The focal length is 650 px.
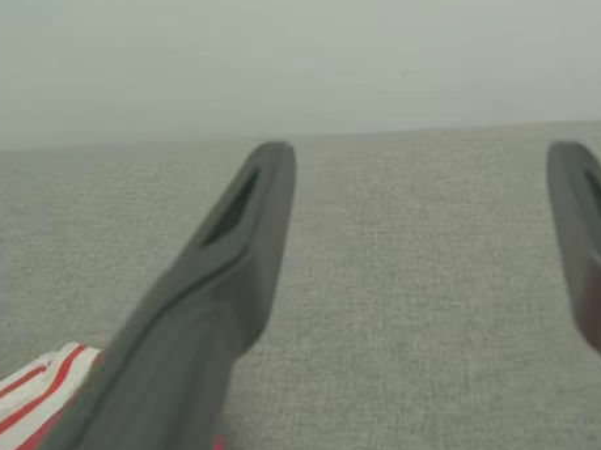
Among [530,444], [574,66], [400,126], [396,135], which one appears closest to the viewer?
[530,444]

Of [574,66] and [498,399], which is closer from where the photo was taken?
[498,399]

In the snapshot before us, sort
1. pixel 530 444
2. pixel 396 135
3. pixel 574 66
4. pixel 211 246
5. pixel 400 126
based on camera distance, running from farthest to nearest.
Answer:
pixel 400 126, pixel 574 66, pixel 396 135, pixel 530 444, pixel 211 246

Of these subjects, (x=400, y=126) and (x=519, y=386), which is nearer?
(x=519, y=386)

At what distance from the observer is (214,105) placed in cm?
65.4

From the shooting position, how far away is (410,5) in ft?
1.840

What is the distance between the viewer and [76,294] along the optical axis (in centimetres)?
35.8

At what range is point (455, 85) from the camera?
0.599 meters

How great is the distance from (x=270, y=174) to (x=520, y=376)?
0.205 meters

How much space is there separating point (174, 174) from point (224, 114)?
21.5cm

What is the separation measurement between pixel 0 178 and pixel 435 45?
1.211 feet

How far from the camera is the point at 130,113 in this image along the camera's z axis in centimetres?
67.5

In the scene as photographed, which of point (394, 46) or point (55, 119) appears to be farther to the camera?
point (55, 119)

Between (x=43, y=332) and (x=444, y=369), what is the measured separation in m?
0.191

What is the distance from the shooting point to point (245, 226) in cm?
9.3

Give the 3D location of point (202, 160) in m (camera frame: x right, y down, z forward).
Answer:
(-0.068, -0.047, 0.473)

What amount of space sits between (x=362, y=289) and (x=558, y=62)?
1.214ft

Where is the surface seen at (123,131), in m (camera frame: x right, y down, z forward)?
(-0.177, -0.097, 0.687)

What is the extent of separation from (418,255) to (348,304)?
0.048 meters

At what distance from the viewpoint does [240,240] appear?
0.091 m

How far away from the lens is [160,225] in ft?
1.308

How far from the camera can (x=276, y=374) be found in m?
0.292

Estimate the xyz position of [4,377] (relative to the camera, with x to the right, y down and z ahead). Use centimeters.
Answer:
(-12.9, 6.5, 32.1)
